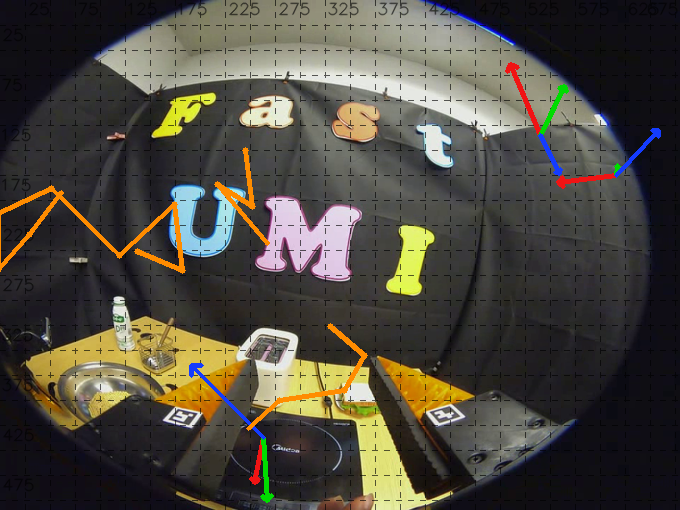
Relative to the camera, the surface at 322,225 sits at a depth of 0.88 m.
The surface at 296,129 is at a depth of 0.89 m.
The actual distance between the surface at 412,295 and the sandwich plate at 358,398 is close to 0.58 m.
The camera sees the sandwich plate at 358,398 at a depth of 0.46 m.
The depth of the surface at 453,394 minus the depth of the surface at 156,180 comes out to -0.64 m.
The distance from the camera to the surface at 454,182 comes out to 1.01 m.
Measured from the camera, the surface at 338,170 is 0.91 m away.
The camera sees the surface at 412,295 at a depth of 0.93 m.
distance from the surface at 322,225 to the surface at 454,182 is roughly 0.73 m
